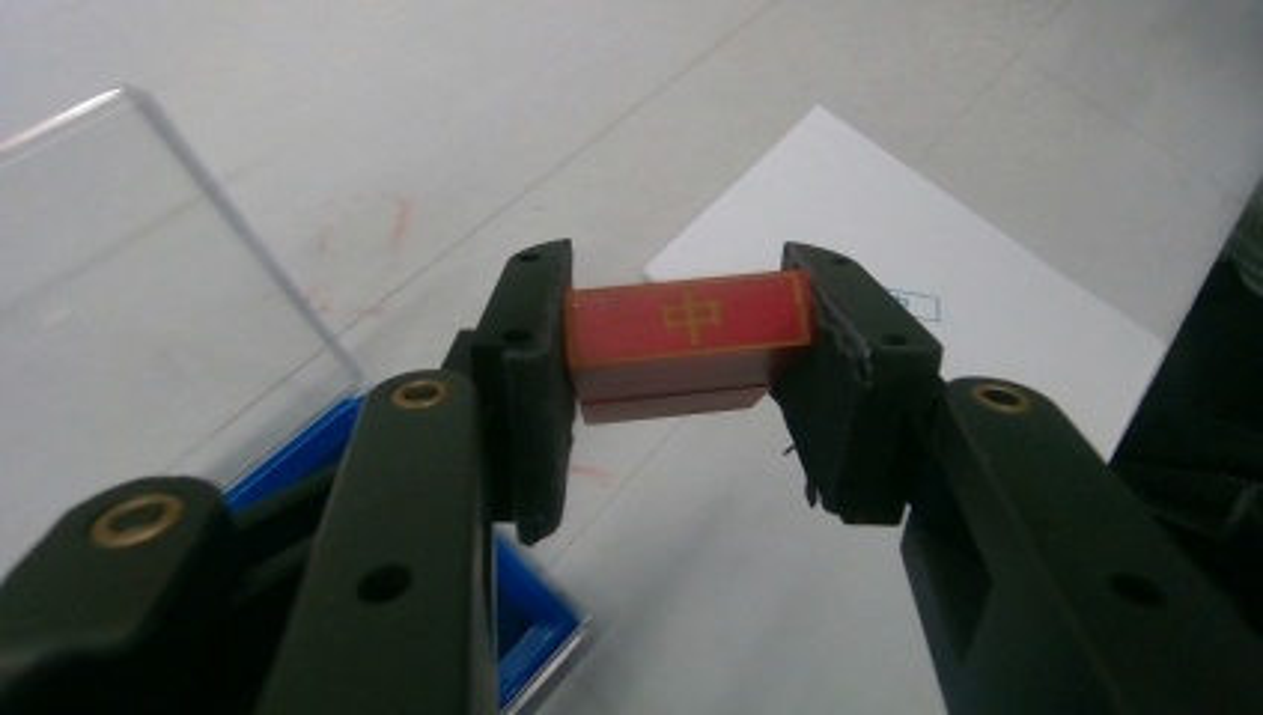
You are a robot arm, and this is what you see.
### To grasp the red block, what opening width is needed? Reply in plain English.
The true width of the red block is 3.5cm.

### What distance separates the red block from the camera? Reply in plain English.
The estimated depth of the red block from the camera is 9.1cm.

